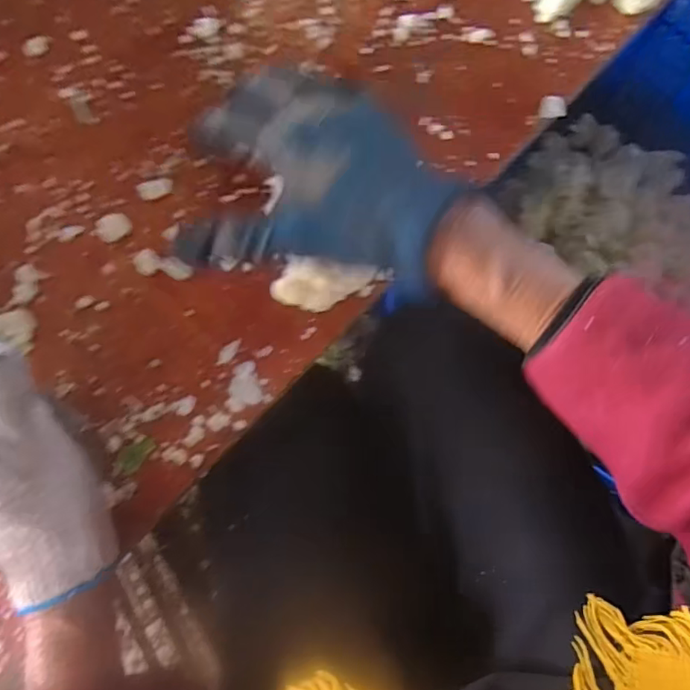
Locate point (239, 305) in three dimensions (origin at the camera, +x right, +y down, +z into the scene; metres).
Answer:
(-0.062, -0.020, 0.368)

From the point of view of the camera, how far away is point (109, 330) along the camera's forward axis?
37.0 centimetres

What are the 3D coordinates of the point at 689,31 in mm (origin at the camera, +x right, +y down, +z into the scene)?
(379, -336, 605)

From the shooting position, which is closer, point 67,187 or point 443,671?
point 443,671

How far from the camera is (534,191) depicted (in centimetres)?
63.6

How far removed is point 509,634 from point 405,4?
1.411 ft

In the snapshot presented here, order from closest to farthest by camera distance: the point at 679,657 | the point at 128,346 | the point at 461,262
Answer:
1. the point at 679,657
2. the point at 461,262
3. the point at 128,346

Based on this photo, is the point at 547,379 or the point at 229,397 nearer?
the point at 547,379

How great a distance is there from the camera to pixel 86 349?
367mm

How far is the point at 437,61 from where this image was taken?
40.2 cm

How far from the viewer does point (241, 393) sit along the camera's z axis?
356mm

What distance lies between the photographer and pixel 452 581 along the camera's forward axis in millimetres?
334

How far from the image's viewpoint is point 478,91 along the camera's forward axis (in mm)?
394

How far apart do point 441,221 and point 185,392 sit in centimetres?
19.1

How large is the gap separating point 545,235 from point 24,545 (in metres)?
0.591

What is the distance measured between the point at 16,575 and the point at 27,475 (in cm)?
6.0

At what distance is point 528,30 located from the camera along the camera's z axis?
40.4cm

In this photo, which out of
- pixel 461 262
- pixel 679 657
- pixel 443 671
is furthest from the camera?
pixel 443 671

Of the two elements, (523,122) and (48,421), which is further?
(523,122)

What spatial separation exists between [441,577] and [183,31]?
39.0cm

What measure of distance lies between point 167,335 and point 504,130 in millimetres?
261

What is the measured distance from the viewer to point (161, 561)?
2.105 ft

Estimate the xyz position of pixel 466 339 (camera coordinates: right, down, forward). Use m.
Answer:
(0.083, -0.002, 0.359)
